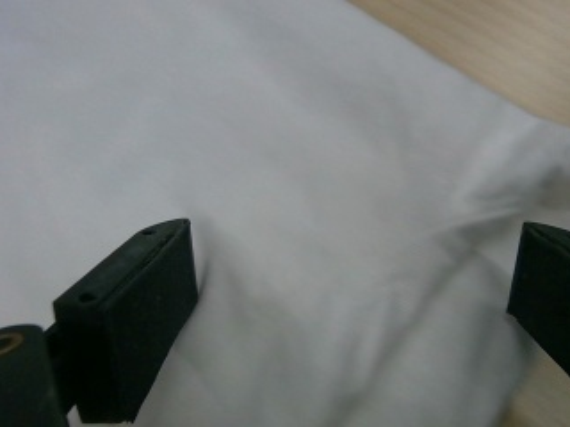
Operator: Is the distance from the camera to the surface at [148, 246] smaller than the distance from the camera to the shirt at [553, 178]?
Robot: Yes
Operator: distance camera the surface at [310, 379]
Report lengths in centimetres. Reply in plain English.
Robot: Along the camera's viewing axis, the surface at [310, 379] is 9.5 centimeters out.
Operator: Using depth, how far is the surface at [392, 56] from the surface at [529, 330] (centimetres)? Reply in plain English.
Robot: The distance of the surface at [392, 56] from the surface at [529, 330] is about 10.4 centimeters.
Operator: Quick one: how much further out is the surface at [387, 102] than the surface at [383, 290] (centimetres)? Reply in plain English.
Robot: The depth of the surface at [387, 102] exceeds that of the surface at [383, 290] by 2.7 centimeters.
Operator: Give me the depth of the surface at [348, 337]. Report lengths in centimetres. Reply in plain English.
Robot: From the lens, the surface at [348, 337] is about 9.8 centimeters away.
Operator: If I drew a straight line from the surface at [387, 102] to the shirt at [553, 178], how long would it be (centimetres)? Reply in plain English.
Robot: The distance from the surface at [387, 102] to the shirt at [553, 178] is 5.9 centimeters.
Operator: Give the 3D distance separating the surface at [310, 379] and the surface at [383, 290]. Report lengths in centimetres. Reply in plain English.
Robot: Between the surface at [310, 379] and the surface at [383, 290], the distance is 3.0 centimeters.
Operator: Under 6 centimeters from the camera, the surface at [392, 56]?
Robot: No
